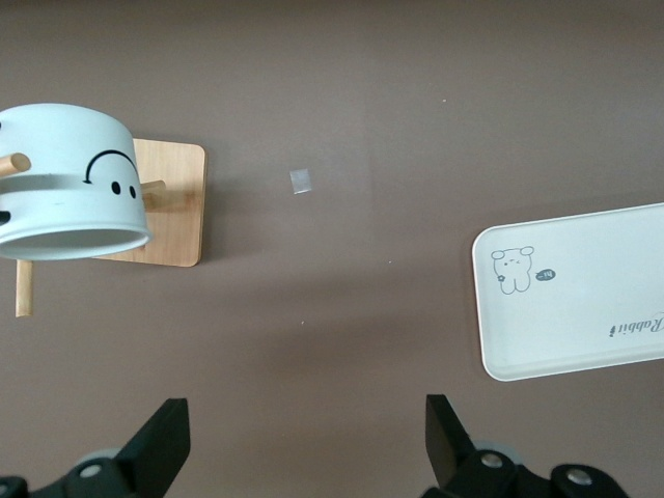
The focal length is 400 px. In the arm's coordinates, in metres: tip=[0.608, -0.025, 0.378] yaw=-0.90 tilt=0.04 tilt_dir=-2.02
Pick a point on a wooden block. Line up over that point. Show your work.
Wooden block: at (173, 163)
Where the gripper would land: (323, 265)
Gap right in the picture ≈ -0.190 m
Gap up in the picture ≈ 0.139 m
Picture right, in the arm's axes = (cos(yaw), sin(yaw)) = (cos(-0.90), sin(-0.90)) = (0.622, -0.783)
Picture up, in the arm's axes = (-sin(yaw), cos(yaw)) = (0.783, 0.622)
Move = gap right * picture right + gap up * picture up = -0.190 * (0.622, -0.783) + 0.139 * (0.783, 0.622) = (-0.009, 0.235) m
New position = tip + move = (0.608, -0.025) + (-0.009, 0.235) = (0.599, 0.210) m
Length of the move = sqrt((-0.009)^2 + 0.235^2) = 0.235 m
Already lined up (within 0.02 m)? 0.235 >= 0.02, so no
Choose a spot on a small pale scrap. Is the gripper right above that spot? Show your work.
Small pale scrap: at (301, 178)
Where the gripper would land: (323, 265)
Gap right in the picture ≈ -0.026 m
Gap up in the picture ≈ 0.117 m
Picture right, in the arm's axes = (cos(yaw), sin(yaw)) = (cos(-0.90), sin(-0.90)) = (0.622, -0.783)
Picture up, in the arm's axes = (-sin(yaw), cos(yaw)) = (0.783, 0.622)
Move = gap right * picture right + gap up * picture up = -0.026 * (0.622, -0.783) + 0.117 * (0.783, 0.622) = (0.075, 0.093) m
New position = tip + move = (0.608, -0.025) + (0.075, 0.093) = (0.683, 0.068) m
Length of the move = sqrt(0.075^2 + 0.093^2) = 0.119 m
Lined up (within 0.02 m)? 0.119 >= 0.02, so no
